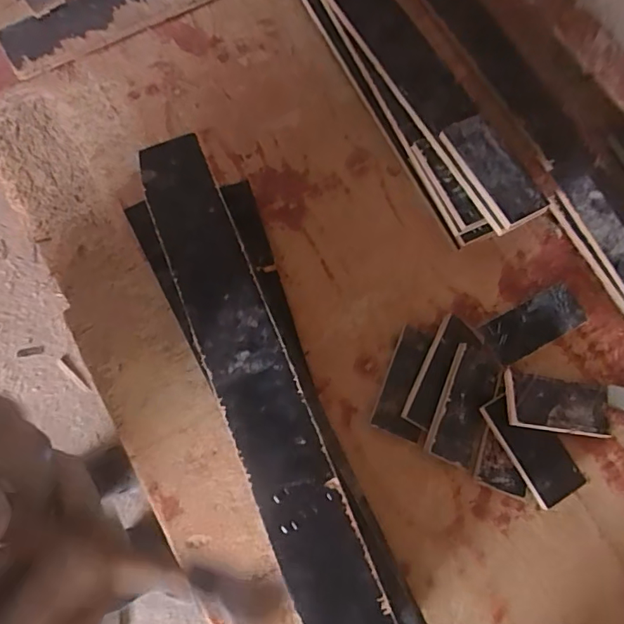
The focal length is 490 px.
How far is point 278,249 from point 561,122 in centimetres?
44.2

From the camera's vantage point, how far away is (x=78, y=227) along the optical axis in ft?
2.12

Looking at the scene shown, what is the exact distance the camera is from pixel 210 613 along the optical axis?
538 millimetres

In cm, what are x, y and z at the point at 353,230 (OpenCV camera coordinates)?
(5.5, -10.9, 65.9)

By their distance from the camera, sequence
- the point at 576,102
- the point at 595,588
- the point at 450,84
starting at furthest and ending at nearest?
the point at 576,102 → the point at 450,84 → the point at 595,588

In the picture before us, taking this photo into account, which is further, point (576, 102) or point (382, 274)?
point (576, 102)

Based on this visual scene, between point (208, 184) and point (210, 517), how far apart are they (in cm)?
37.8

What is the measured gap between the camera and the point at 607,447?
23.93 inches

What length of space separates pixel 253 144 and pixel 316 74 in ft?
0.47

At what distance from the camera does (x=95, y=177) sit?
2.184ft

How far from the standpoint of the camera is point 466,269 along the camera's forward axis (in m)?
0.66

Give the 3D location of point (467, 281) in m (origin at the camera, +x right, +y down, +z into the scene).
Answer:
(0.206, -0.040, 0.656)

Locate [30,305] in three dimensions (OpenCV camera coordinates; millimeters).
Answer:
(-704, -15, 1234)

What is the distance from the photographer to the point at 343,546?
462mm

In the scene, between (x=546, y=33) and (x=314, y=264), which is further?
(x=546, y=33)

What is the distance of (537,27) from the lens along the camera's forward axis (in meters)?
0.76

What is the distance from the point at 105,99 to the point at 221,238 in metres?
0.32

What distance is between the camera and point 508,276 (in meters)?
0.66

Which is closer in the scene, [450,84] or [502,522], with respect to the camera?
[502,522]

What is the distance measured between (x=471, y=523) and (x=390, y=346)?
22.7cm

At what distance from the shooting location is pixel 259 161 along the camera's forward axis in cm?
67.8

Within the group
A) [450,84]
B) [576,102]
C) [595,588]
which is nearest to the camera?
[595,588]

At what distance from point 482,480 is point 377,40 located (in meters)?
0.57
